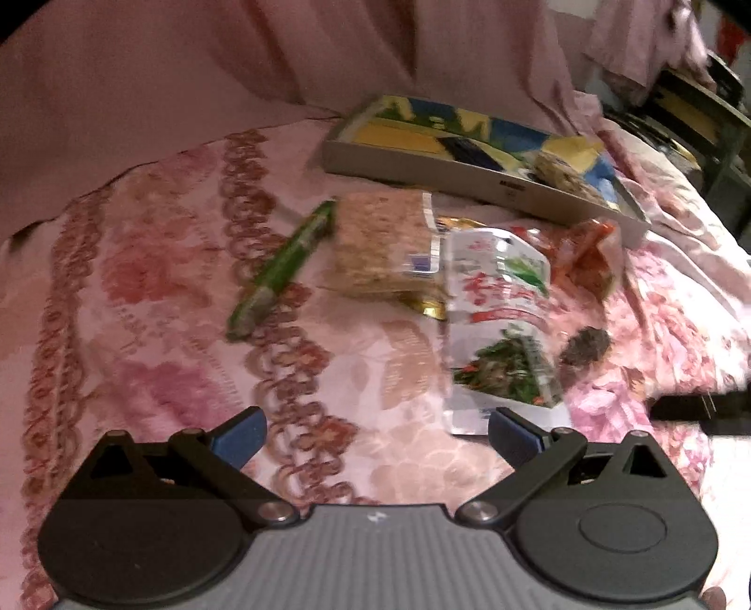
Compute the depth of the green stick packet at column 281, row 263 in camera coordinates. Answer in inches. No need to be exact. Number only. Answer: 9
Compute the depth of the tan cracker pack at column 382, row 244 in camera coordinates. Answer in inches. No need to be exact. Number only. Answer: 9
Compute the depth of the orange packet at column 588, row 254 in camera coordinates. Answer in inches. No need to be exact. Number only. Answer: 10
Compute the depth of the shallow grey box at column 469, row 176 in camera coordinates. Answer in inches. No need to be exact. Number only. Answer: 12
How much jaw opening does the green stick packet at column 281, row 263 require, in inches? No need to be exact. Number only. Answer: 1
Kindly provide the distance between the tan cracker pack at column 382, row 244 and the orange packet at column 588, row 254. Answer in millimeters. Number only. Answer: 188
